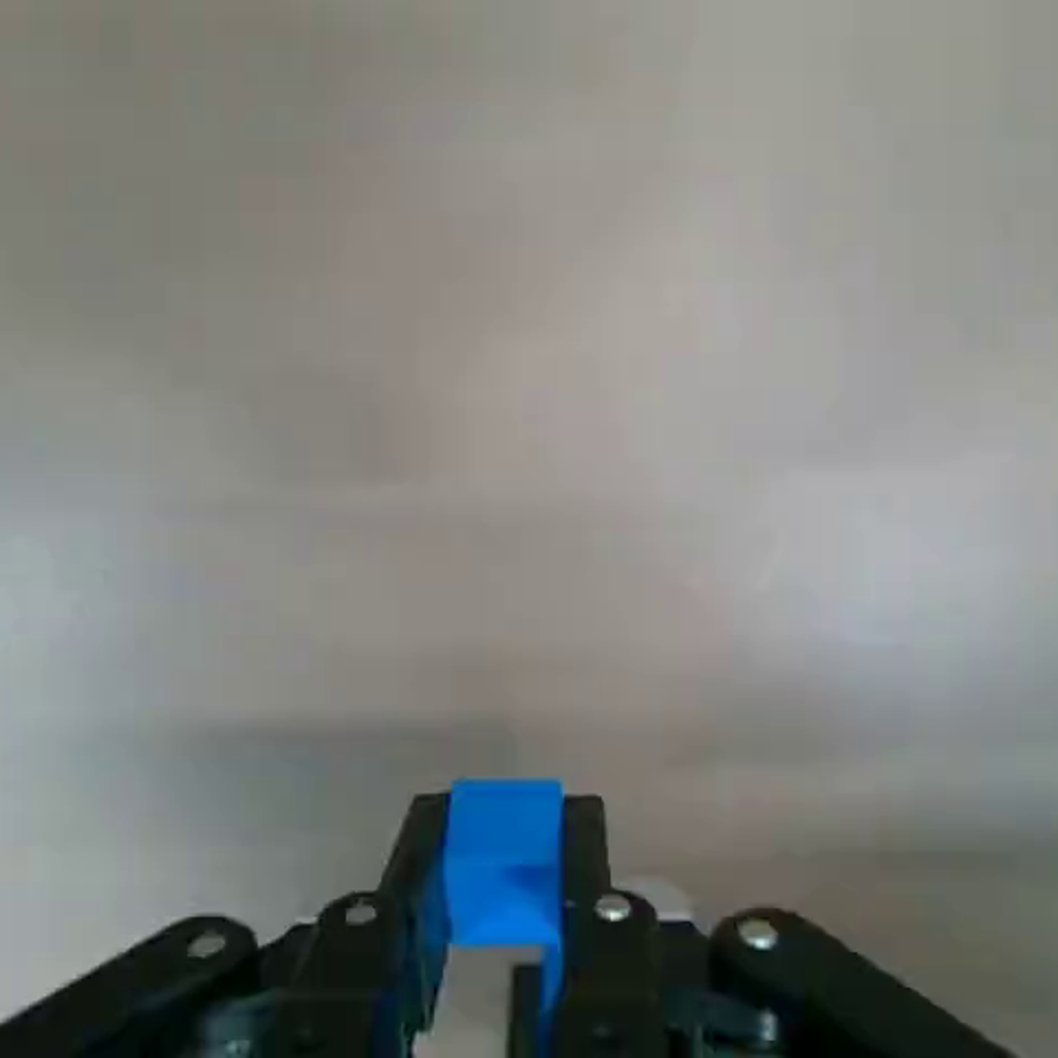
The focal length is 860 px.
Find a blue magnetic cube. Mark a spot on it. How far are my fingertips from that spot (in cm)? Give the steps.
Where the fingertips would meet: at (513, 831), depth: about 15.6 cm
Blue magnetic cube: at (501, 869), depth: about 13.1 cm
Ahead = object depth - fingertip depth = 13.1 - 15.6 = -2.5 cm
Right of the fingertips: about -0.1 cm
Down from the fingertips: about -0.3 cm
Straight-line distance = sqrt(ahead^2 + right^2 + down^2) = sqrt((-2.5)^2 + (-0.1)^2 + (-0.3)^2) = 2.5 cm
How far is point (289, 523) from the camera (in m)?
0.22
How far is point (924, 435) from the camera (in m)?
0.21
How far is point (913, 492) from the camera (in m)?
0.22
